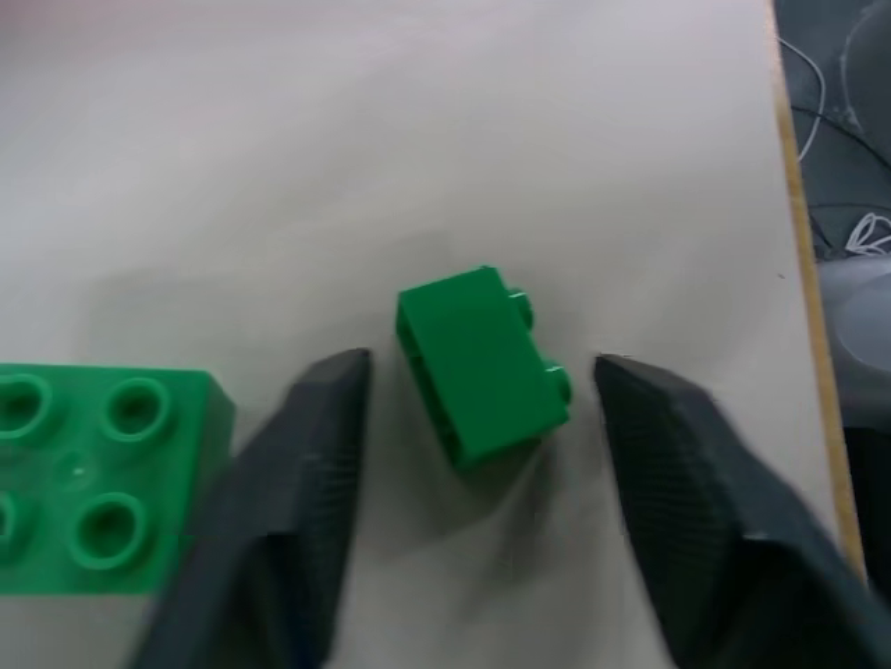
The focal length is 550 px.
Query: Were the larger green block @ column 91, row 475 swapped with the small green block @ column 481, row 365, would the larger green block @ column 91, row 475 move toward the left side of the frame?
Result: No.
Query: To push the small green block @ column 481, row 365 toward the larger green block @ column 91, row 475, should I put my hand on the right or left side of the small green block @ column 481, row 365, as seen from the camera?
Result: Right.
